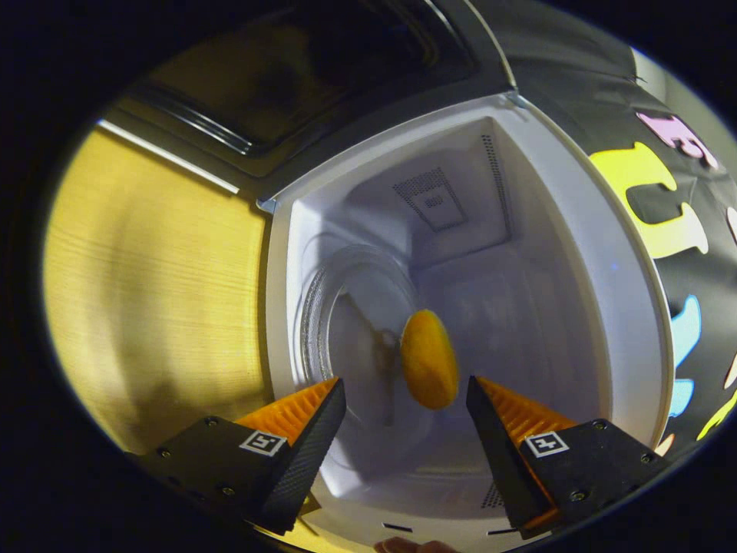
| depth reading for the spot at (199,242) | 19.6 cm. |
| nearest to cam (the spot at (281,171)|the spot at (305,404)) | The spot at (305,404). |
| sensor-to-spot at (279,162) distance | 21.8 cm. |
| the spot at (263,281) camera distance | 25.0 cm. |
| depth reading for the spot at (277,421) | 9.1 cm. |
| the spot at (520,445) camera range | 5.7 cm. |
